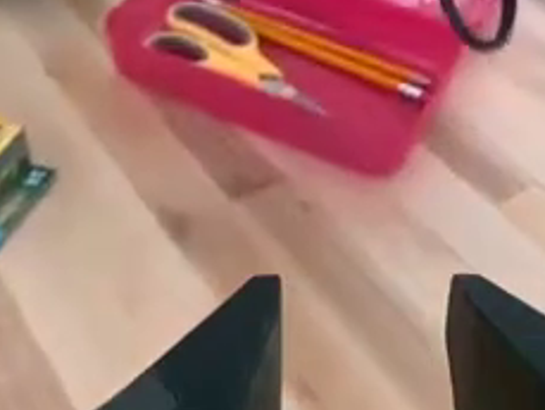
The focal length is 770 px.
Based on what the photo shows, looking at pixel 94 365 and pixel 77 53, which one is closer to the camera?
pixel 94 365

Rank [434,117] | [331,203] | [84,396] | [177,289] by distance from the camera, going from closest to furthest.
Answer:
[84,396]
[177,289]
[331,203]
[434,117]

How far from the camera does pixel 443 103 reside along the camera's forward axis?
0.531 m

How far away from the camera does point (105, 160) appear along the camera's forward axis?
0.469 meters

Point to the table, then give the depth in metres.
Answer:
(362, 370), 0.384 metres

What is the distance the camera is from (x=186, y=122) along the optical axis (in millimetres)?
498

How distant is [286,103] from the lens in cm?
48.0

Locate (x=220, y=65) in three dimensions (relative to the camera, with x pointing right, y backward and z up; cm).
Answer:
(-3.5, -52.2, 9.6)

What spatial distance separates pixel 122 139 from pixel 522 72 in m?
0.295

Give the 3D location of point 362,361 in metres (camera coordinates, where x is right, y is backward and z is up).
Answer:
(0.046, -0.388, -0.077)

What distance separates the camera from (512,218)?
0.461 m

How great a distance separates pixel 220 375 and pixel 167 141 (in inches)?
16.47

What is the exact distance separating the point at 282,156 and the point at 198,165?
53 millimetres

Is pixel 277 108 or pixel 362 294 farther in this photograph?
pixel 277 108

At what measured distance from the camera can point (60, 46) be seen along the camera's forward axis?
542 millimetres

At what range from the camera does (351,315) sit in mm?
405

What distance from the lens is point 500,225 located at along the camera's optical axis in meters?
0.456

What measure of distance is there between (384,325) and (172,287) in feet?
0.371
